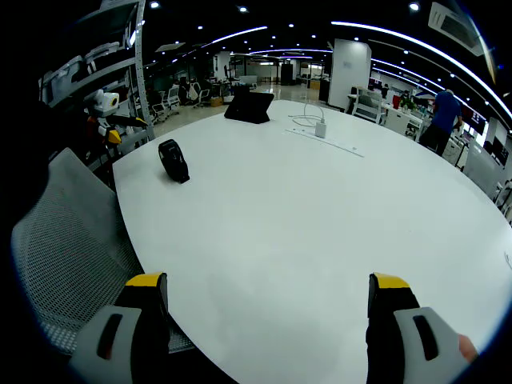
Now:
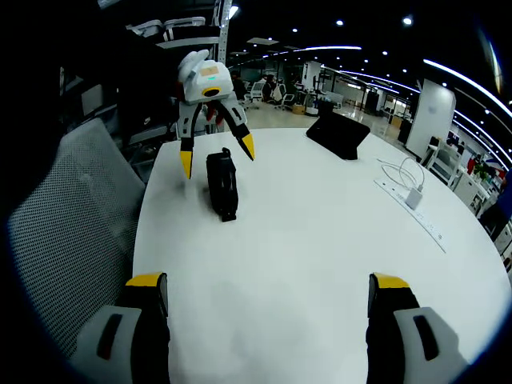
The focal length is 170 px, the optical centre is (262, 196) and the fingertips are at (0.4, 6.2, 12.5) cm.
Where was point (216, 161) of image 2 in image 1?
[165, 146]
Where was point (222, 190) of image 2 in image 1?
[175, 162]
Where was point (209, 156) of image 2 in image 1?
[159, 145]
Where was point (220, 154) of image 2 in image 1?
[167, 141]
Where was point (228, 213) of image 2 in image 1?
[183, 177]
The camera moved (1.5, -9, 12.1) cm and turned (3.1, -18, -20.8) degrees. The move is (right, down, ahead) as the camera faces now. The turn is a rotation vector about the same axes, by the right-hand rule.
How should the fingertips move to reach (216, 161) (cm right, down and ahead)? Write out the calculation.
Match in image 1: (165, 146)
Lens distortion: too large to triangulate
Estimated depth ≈ 25.7 cm
Right of the camera ≈ -7.3 cm
Down from the camera ≈ -5.6 cm
From the fingertips = (right, down, depth) − fingertips = (-7.3, -5.6, 25.7) − (0.4, 6.2, 12.5) = (-7.7, -11.8, 13.2) cm
Is that point where the fingertips would close? no
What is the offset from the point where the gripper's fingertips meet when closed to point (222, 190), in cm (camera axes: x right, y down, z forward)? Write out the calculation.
Match in image 1: (175, 162)
Lens distortion: too large to triangulate
Estimated depth ≈ 25.7 cm
Right of the camera ≈ -6.2 cm
Down from the camera ≈ -0.9 cm
From the fingertips = (right, down, depth) − fingertips = (-6.2, -0.9, 25.7) − (0.4, 6.2, 12.5) = (-6.6, -7.1, 13.2) cm
Is that point where the fingertips would close? no
